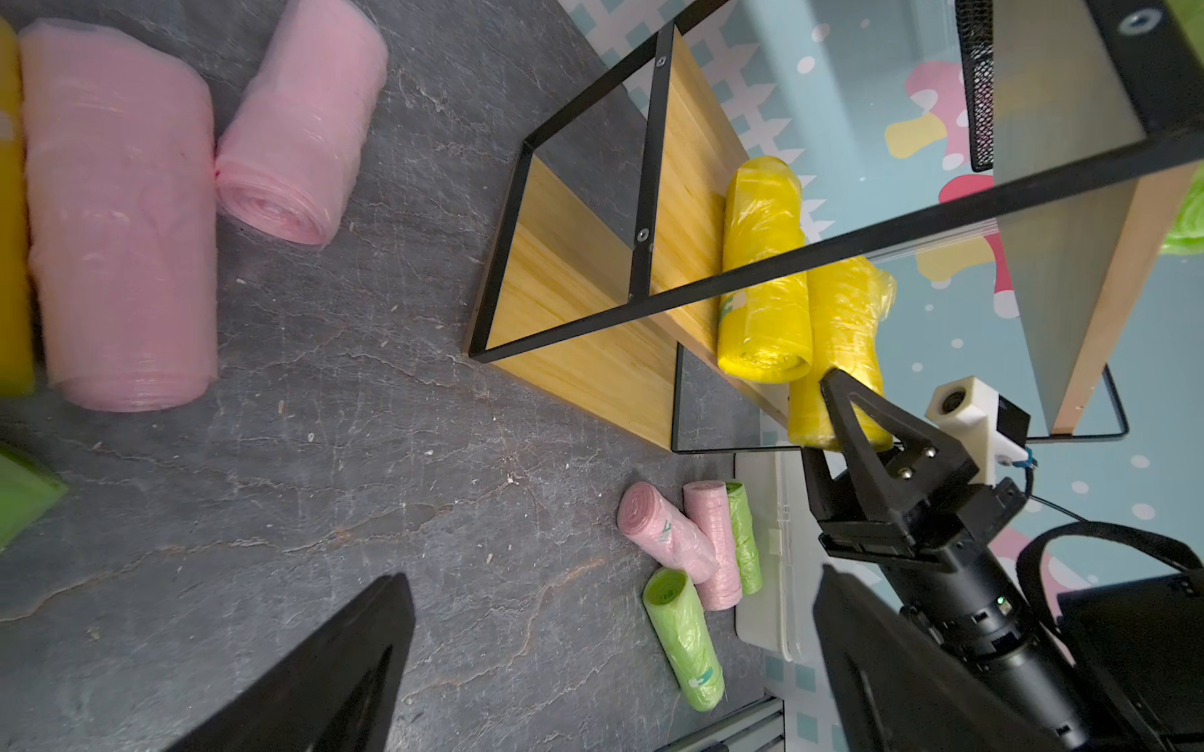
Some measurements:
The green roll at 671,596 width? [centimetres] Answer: 4.8 centimetres
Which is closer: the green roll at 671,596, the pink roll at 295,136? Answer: the pink roll
